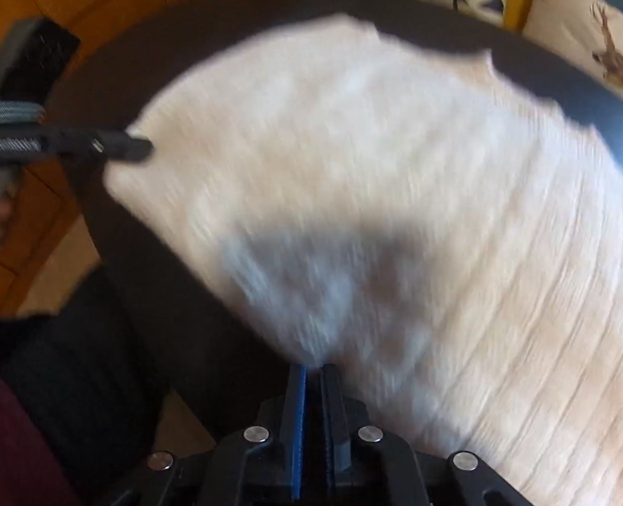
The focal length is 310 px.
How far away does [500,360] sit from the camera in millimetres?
109

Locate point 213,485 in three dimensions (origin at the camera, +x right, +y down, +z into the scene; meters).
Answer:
(-0.021, 0.047, 0.049)

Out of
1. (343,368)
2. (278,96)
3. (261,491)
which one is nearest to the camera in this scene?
(261,491)

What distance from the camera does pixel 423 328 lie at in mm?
121

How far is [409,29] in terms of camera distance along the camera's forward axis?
24.6cm

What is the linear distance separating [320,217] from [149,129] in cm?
15.8

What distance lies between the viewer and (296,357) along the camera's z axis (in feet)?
0.425

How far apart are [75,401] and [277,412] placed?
229mm

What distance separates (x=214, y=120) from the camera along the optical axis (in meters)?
0.188

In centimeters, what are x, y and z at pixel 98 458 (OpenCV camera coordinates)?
(-18.0, 16.4, 17.0)

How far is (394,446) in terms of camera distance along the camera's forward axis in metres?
0.063

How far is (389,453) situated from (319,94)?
192mm

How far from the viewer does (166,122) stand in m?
0.198

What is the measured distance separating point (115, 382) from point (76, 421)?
5.5 centimetres

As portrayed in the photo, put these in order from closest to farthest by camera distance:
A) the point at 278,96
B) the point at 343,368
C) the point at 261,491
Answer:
the point at 261,491, the point at 343,368, the point at 278,96

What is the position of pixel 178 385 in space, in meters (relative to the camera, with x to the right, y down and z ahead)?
(-0.071, 0.068, 0.143)

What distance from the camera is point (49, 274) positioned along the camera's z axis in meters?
0.907

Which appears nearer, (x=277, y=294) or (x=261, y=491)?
(x=261, y=491)

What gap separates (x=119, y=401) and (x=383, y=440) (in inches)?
9.86

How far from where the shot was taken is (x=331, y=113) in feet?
0.563

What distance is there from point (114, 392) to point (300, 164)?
24.0 cm

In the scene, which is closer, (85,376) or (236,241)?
(236,241)

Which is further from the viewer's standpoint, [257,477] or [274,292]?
[274,292]
